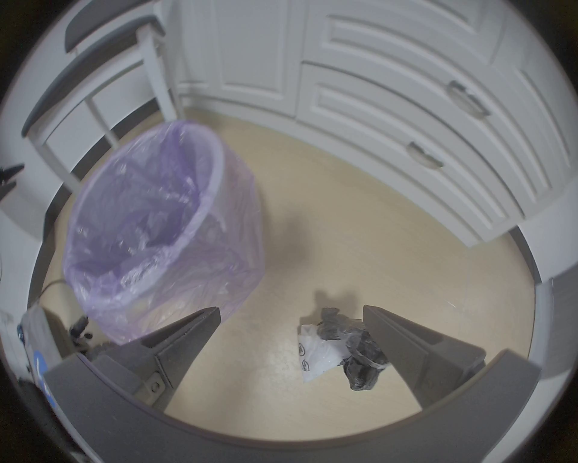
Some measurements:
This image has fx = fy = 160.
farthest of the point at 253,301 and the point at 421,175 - the point at 421,175
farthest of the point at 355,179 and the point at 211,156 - the point at 355,179
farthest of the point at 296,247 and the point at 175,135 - the point at 296,247
